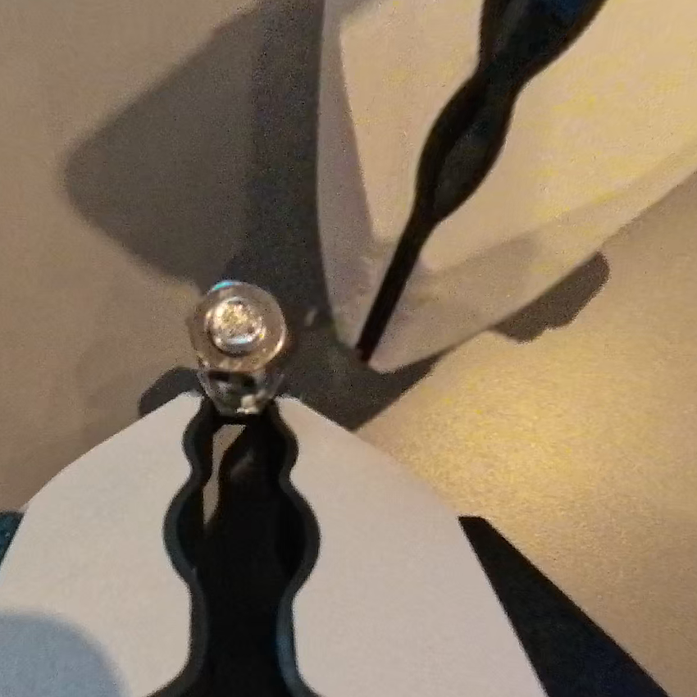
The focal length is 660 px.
(1) In terms of distance from the camera, does point (179, 289) exceed point (352, 304)?
Solution: yep
(2) How far is point (148, 651) from me, looking through this camera, in metres? Number only.
Solution: 0.067
(3) Range to point (185, 524), in metres? Number only.
Solution: 0.093
(4) In this image, which is closer: point (192, 636) or point (618, 2)?
Solution: point (192, 636)
